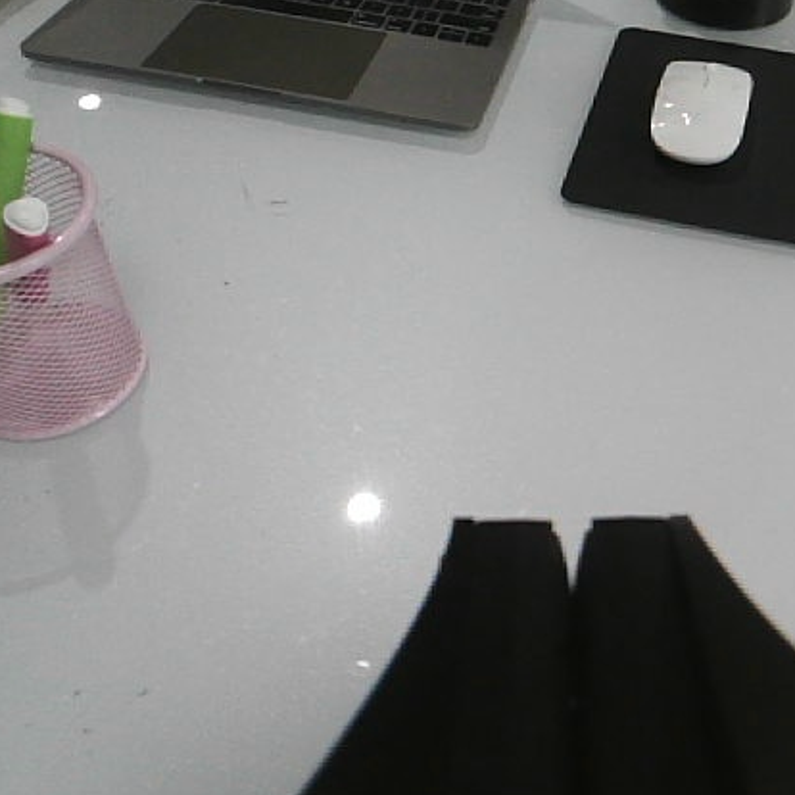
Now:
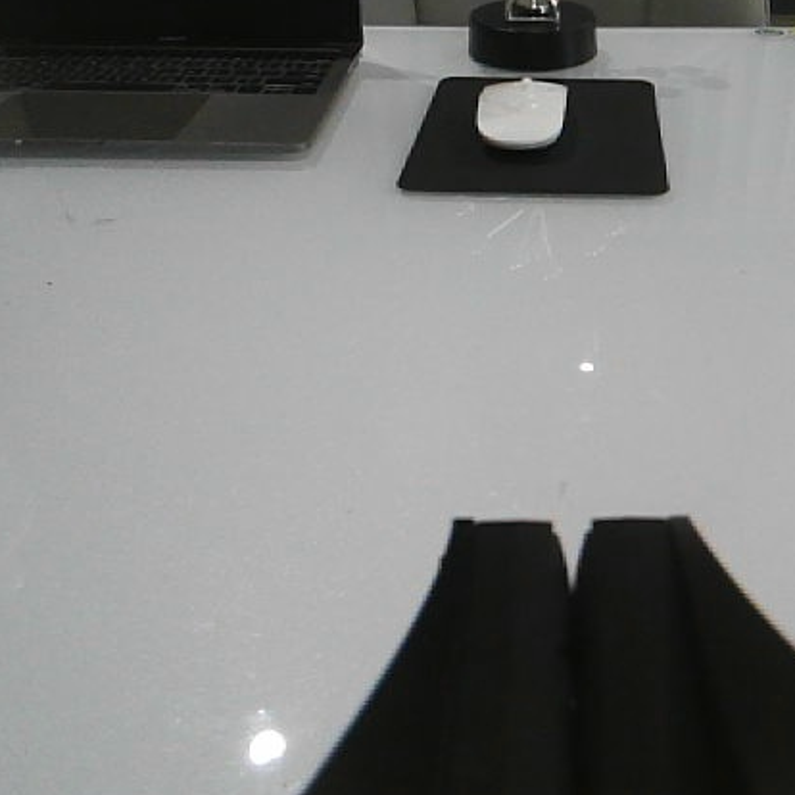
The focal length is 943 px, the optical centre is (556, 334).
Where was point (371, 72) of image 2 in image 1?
[550, 7]
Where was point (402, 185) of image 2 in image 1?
[565, 193]
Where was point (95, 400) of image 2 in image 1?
[266, 446]
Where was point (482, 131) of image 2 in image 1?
[656, 136]
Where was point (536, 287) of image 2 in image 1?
[685, 364]
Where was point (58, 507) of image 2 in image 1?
[233, 576]
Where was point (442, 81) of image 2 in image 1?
[621, 33]
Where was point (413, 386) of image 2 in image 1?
[554, 481]
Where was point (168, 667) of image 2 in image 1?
hidden
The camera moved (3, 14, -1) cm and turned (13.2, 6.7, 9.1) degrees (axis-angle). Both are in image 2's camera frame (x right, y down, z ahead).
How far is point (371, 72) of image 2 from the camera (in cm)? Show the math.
Match in image 1: (550, 7)
Lens distortion: small
With the camera's turn undone = (550, 7) rotated by (-13.2, -6.7, -9.1) degrees = (409, 247)
Disparity in y = 247 − 72 = 175 px
Pixels from centre = 247 − 334 = -87 px
Depth = (focal length × move down − pixels from centre × move ahead) / disparity = (943 × 14 − (-87) × (-1)) / 175 = (13202 − 87) / 175 = 13115 / 175 = 74.9 cm
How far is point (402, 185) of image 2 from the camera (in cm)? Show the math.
Match in image 1: (565, 193)
Lens distortion: small
With the camera's turn undone = (565, 193) rotated by (-13.2, -6.7, -9.1) degrees = (449, 420)
Disparity in y = 420 − 185 = 235 px
Pixels from centre = 420 − 334 = 86 px
Depth = (focal length × move down − pixels from centre × move ahead) / disparity = (943 × 14 − 86 × (-1)) / 235 = (13202 − (-86)) / 235 = 13288 / 235 = 56.5 cm
